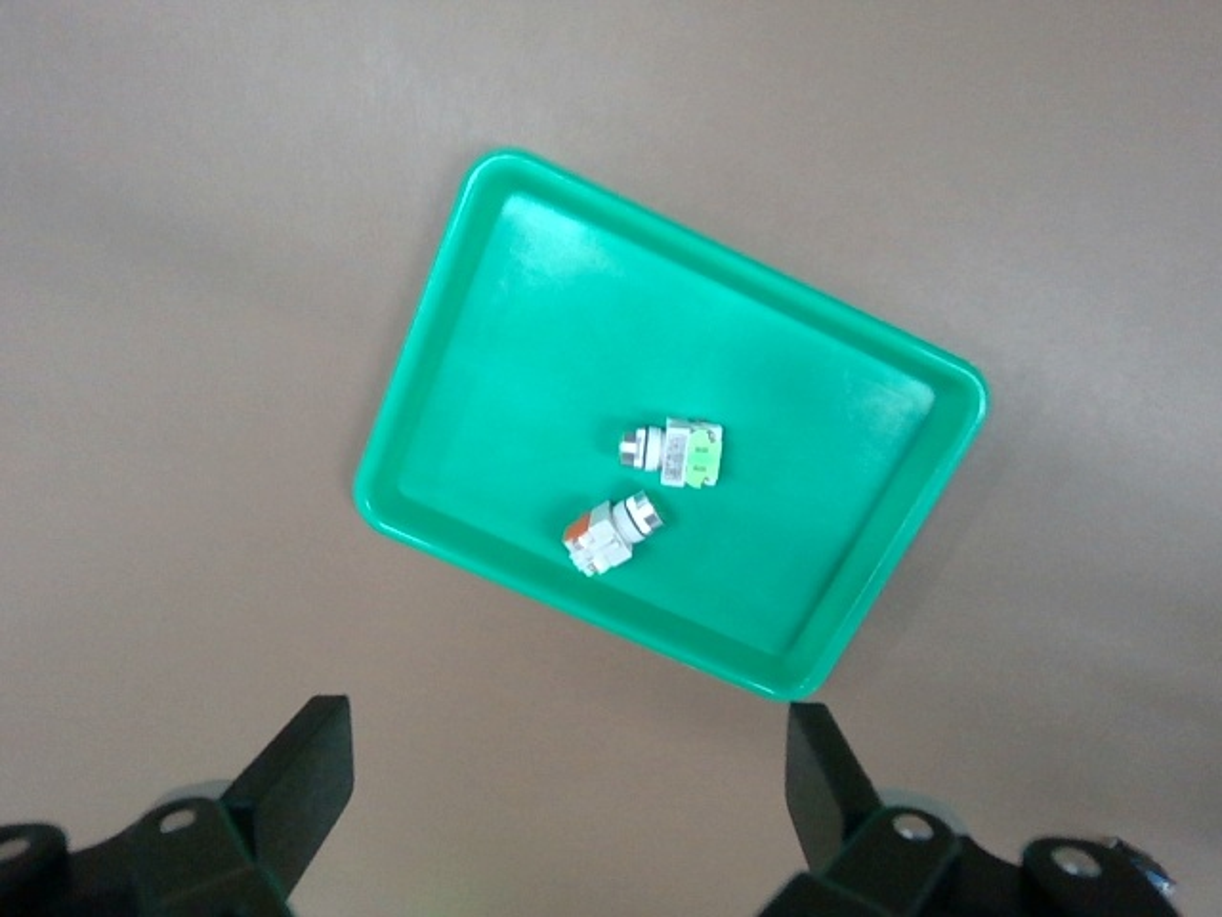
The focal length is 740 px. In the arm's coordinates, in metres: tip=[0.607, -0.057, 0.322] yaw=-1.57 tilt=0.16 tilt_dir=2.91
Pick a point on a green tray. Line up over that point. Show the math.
Green tray: pixel (579, 319)
Going straight down, the gripper lands at: (618, 448)
Offset right in the image ≈ -0.024 m
Offset up in the image ≈ 0.078 m
Image right, in the arm's axes = (cos(yaw), sin(yaw)) = (cos(-1.57), sin(-1.57)) = (0.001, -1.000)
Image up, in the arm's axes = (-sin(yaw), cos(yaw)) = (1.000, 0.001)
Move = offset right · image right + offset up · image up = -0.024 · (0.001, -1.000) + 0.078 · (1.000, 0.001) = (0.078, 0.024) m
New position = tip + move = (0.607, -0.057) + (0.078, 0.024) = (0.685, -0.033) m
Length of the move = √(0.078² + 0.024²) = 0.082 m
Lined up before the move (within 0.02 m)? 0.082 ≥ 0.02, so no
